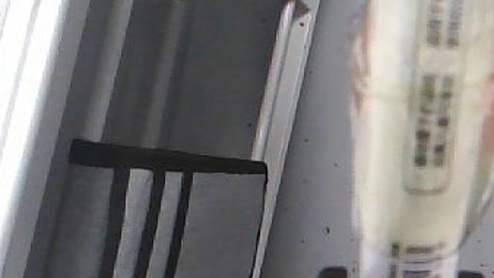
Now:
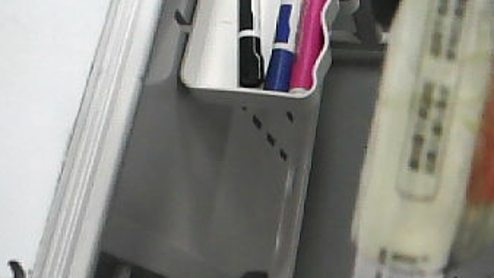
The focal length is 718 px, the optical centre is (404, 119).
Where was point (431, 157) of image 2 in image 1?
moved
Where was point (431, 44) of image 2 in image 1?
moved
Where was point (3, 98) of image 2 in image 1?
out of view
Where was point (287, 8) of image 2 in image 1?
out of view
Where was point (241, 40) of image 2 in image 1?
out of view
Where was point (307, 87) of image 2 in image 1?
out of view
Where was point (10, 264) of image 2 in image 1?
out of view
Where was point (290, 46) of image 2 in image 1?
out of view
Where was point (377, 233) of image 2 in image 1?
moved
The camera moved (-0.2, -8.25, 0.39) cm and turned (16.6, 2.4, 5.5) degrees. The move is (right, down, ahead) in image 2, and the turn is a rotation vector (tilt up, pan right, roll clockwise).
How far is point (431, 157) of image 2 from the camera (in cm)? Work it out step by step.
In image 1: it moved, so can't triangulate
Depth ~ 10.5 cm
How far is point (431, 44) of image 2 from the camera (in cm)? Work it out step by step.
In image 1: it moved, so can't triangulate
Depth ~ 10.3 cm
